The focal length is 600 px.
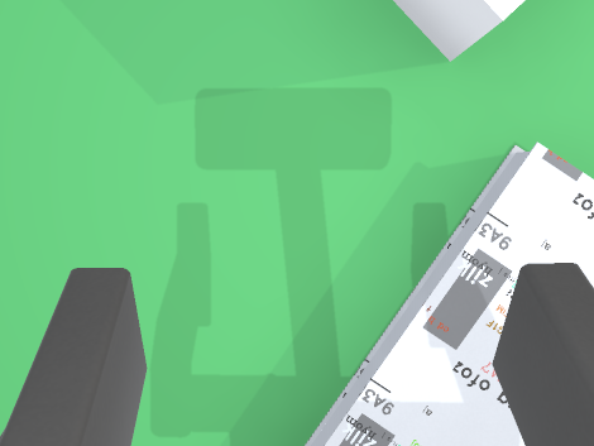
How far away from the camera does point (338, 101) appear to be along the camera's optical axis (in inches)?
7.87

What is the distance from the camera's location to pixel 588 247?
182 millimetres

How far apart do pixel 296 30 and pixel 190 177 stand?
6.1 cm

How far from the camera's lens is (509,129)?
0.199 m

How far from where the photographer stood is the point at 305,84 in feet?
0.655

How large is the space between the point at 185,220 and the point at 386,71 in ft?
0.278

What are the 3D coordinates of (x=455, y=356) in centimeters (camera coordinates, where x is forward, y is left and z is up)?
(18.6, -4.9, -4.1)

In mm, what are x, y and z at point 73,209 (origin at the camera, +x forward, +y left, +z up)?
(205, 78, 5)

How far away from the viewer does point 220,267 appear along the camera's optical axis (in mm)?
206

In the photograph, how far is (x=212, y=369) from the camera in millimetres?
209

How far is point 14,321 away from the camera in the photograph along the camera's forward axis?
20.9cm

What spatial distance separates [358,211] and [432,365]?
0.180ft

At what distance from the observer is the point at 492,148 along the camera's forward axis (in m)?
0.200

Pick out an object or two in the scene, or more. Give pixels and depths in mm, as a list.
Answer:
- book (448, 331): 185 mm
